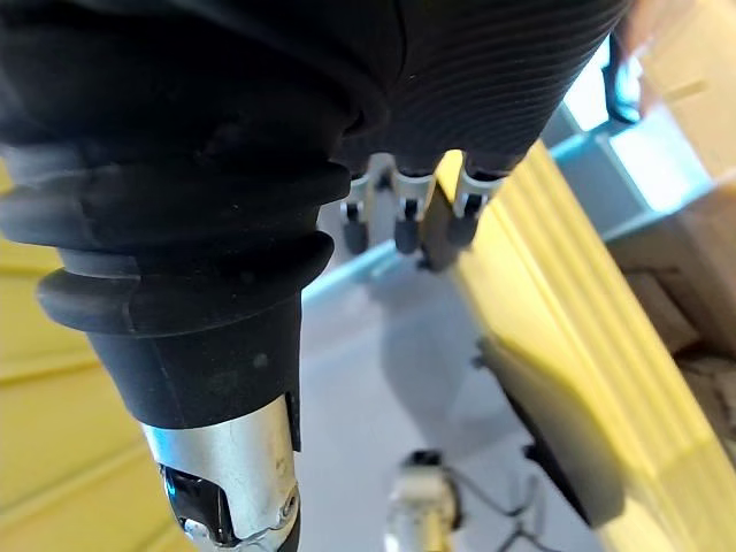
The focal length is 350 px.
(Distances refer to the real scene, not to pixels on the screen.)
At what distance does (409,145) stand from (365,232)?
94mm

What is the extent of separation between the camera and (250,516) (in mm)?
89

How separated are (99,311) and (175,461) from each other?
0.043 meters

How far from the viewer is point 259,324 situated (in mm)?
74

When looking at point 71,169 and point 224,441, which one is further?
point 224,441

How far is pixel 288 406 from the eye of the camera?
92 millimetres

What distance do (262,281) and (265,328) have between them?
1.4cm

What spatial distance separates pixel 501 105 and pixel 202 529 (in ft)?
0.413

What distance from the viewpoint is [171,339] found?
66 millimetres

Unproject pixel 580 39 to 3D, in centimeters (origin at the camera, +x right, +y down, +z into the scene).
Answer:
(4.0, -4.6, 6.3)

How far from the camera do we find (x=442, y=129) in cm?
8.8

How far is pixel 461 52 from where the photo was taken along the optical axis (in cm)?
6.1

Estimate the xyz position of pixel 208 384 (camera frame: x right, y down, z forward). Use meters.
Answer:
(-0.032, 0.020, 0.073)

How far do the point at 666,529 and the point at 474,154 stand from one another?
309 millimetres

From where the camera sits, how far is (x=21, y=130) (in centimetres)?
4.4

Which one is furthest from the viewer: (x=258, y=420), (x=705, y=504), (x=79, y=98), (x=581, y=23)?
(x=705, y=504)

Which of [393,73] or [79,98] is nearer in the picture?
[79,98]

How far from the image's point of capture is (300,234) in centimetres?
7.0

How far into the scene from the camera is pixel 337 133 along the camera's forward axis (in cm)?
6.4

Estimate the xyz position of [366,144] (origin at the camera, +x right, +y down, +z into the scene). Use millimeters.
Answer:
(2, -40, 95)

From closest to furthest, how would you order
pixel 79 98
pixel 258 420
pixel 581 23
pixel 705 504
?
1. pixel 79 98
2. pixel 581 23
3. pixel 258 420
4. pixel 705 504

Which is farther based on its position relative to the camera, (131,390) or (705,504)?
(705,504)

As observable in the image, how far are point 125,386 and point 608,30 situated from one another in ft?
0.398
